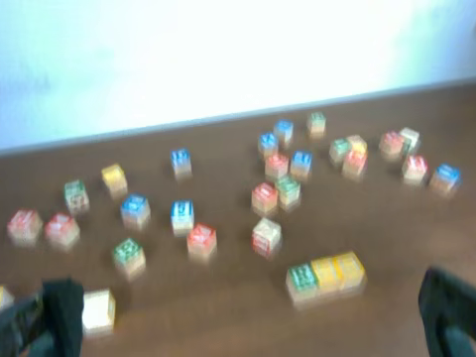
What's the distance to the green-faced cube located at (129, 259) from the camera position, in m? 0.415
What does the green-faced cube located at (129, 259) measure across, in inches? 1.9
